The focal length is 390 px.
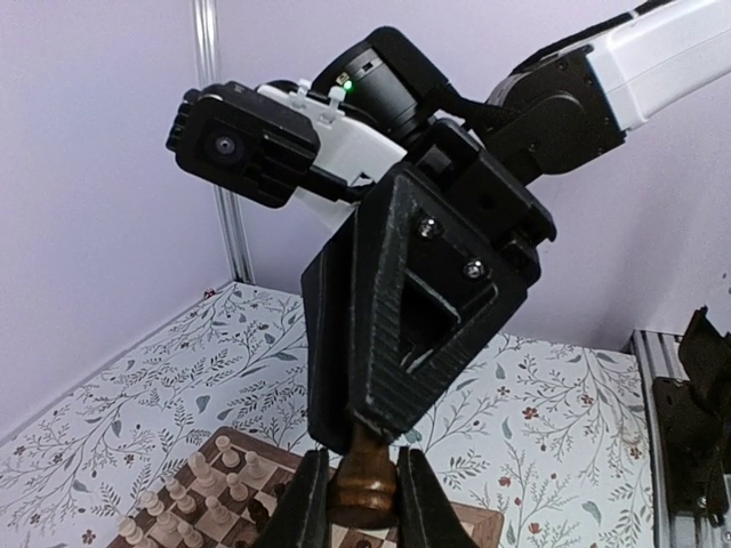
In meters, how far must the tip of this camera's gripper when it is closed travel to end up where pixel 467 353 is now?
0.04

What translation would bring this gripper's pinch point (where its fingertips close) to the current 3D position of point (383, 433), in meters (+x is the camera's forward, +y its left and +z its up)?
(-0.006, -0.005, 0.013)

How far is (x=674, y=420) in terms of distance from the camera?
308 mm

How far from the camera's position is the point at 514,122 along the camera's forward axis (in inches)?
6.71

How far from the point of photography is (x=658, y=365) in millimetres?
409

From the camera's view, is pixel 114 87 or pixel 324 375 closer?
pixel 324 375

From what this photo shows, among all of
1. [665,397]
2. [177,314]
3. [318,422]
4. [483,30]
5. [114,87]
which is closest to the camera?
[318,422]

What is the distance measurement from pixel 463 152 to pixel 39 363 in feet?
1.97

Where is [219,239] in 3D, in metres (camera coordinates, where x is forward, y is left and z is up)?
(0.740, 0.283, 0.058)

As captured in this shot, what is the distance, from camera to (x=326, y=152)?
150 millimetres

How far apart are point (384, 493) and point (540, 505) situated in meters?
0.30

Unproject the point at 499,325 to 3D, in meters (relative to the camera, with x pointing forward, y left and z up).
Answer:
(0.124, -0.046, -0.019)

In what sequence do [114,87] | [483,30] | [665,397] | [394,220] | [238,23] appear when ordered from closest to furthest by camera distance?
[394,220], [665,397], [483,30], [114,87], [238,23]

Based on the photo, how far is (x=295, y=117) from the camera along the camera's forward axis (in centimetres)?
13.7

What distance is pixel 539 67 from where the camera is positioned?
164 millimetres

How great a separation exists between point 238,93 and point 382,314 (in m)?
0.09

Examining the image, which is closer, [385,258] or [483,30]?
[385,258]

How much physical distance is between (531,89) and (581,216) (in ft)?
1.21

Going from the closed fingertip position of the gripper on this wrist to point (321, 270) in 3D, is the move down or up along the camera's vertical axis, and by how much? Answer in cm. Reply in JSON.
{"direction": "up", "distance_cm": 5.1}

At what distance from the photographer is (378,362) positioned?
93 mm

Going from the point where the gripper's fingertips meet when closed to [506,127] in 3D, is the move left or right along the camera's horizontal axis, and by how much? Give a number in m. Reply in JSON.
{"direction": "right", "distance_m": 0.070}

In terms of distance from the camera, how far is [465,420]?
0.39m

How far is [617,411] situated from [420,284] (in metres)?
0.39

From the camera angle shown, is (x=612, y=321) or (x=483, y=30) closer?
(x=483, y=30)

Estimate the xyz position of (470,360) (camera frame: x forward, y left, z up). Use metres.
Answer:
(0.113, -0.033, -0.028)

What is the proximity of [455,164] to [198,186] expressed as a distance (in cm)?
64.2

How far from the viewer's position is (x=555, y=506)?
0.27m
